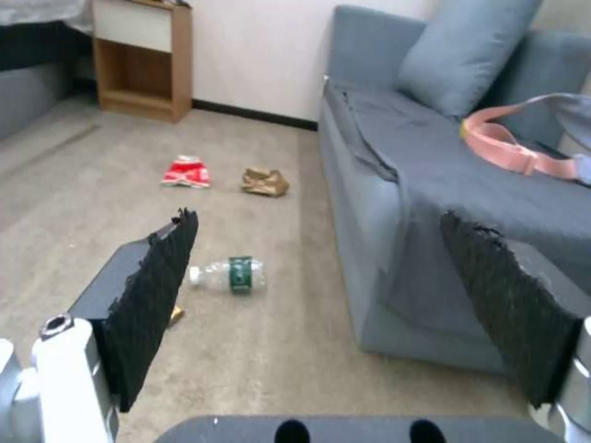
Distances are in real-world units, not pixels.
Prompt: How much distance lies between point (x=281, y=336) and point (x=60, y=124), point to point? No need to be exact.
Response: approx. 54 in

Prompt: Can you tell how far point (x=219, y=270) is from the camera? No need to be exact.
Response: approx. 29 in

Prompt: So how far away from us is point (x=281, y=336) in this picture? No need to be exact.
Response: approx. 27 in

